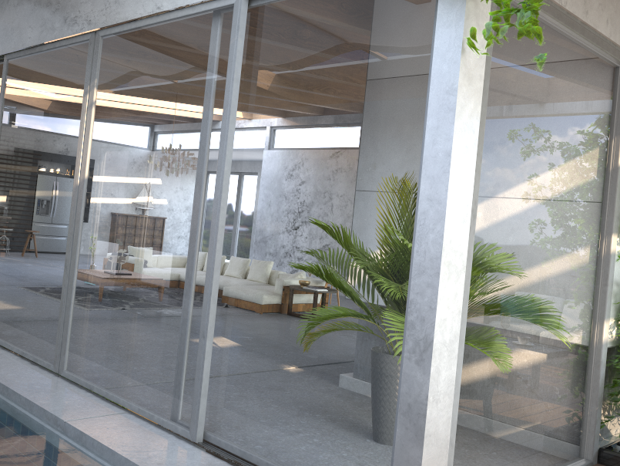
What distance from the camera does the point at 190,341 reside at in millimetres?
4248

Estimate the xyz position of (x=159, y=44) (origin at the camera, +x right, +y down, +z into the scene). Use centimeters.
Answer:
(-105, -132, 473)

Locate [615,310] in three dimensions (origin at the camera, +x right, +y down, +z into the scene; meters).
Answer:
(2.04, 0.51, 4.57)

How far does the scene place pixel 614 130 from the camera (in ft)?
14.4

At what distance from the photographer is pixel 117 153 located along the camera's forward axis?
5.02 m

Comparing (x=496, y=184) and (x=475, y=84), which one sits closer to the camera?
(x=475, y=84)

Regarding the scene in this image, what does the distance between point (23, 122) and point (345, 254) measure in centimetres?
409

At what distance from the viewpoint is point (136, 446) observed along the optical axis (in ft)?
13.1

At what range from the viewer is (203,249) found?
4214mm

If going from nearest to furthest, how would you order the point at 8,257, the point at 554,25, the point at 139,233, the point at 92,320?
the point at 554,25 < the point at 139,233 < the point at 92,320 < the point at 8,257

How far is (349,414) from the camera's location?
3431 mm

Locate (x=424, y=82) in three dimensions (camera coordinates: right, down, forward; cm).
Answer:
(55, -71, 323)

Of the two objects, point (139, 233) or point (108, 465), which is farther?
point (139, 233)

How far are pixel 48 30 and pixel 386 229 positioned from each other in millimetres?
4170

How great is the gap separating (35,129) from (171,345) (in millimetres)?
2805

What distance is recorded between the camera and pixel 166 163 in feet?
15.0

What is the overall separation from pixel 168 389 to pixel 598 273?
2.83 m

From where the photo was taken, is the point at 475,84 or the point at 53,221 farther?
the point at 53,221

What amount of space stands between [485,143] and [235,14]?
180 centimetres

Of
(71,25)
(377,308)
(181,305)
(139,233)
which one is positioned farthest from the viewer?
(71,25)

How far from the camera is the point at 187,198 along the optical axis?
14.3ft

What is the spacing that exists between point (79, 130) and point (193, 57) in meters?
1.52

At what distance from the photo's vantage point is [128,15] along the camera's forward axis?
502 centimetres
